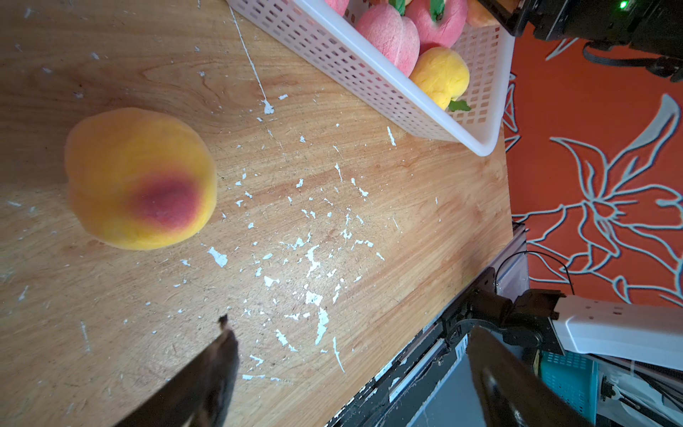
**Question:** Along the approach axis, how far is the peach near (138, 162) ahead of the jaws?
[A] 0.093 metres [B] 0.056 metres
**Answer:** [B]

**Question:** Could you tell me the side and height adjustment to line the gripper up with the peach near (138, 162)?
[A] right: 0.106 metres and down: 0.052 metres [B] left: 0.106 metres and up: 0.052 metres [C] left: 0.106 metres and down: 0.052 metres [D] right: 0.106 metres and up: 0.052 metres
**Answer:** [B]

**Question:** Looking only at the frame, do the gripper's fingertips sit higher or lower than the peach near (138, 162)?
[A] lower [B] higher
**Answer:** [A]

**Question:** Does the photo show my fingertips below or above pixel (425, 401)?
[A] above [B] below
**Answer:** [A]

